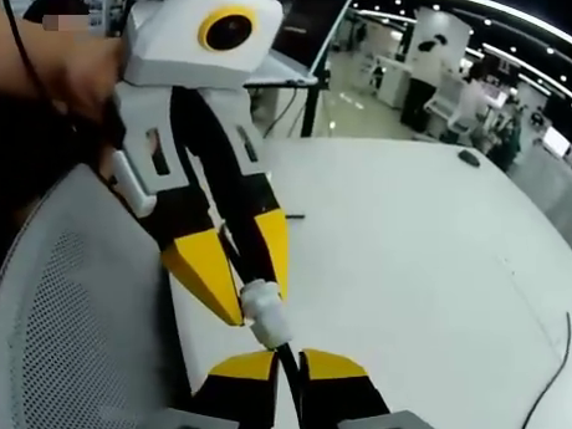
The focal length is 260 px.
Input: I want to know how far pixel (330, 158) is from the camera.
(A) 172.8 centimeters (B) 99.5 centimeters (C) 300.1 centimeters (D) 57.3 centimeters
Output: D
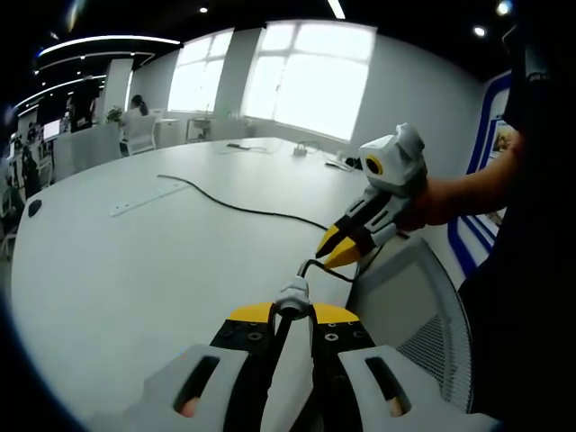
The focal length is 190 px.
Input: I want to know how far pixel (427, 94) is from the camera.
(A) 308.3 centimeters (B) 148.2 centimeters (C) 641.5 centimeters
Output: B
